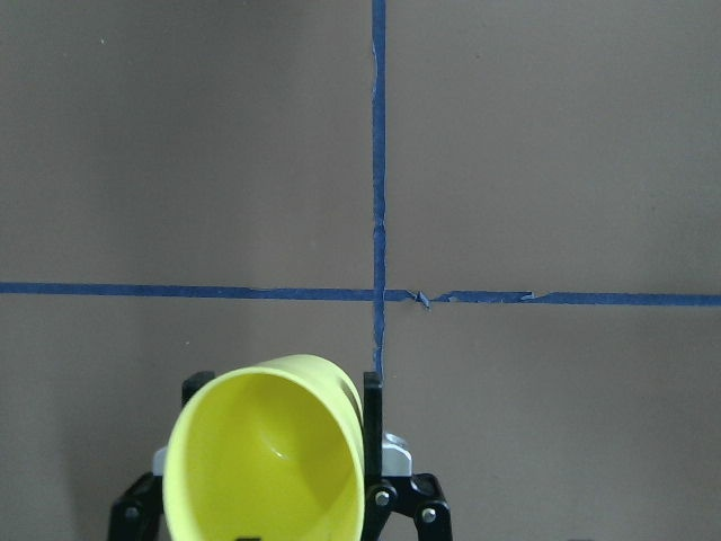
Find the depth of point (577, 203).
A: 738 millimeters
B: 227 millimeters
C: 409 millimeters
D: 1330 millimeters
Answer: C
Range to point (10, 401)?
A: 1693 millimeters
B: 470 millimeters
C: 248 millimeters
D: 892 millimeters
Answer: B
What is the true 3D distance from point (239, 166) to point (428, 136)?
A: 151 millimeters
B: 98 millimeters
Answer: A
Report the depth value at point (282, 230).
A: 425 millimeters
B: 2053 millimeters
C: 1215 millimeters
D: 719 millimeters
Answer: A
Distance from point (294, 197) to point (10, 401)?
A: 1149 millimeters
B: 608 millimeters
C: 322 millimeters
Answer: C
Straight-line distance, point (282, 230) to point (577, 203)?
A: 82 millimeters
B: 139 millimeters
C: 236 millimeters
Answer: C
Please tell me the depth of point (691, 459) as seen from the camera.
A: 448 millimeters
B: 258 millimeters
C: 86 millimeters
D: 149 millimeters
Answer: A
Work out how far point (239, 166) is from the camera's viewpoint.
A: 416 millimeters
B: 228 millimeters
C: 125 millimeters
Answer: A
